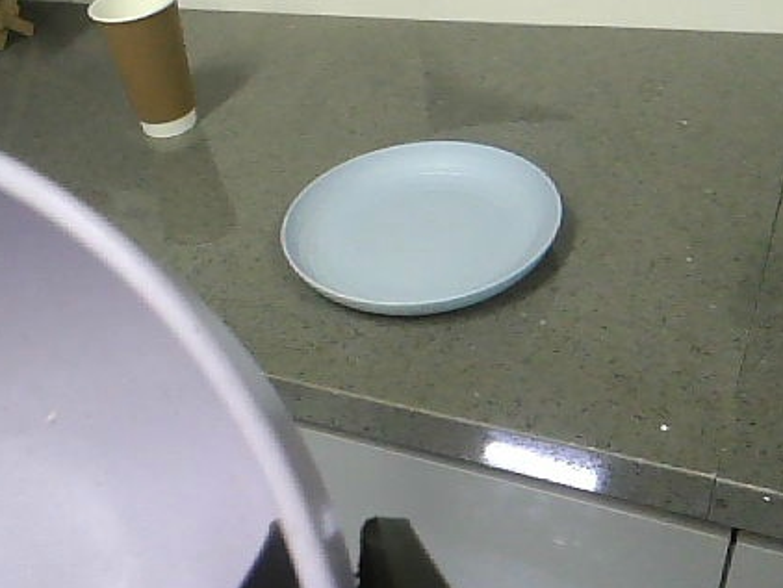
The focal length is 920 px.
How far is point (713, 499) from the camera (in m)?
0.556
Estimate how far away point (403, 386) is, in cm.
63.9
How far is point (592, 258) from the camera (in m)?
0.712
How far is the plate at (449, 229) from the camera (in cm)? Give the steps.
Actual size ≈ 22.2 cm
Edge pixels: (281, 229), (559, 229)
Size in pixels = 559 − 281 = 278 px
Distance = focal length × actual size / size in pixels = 920 × 22.2 / 278 = 73.5 cm
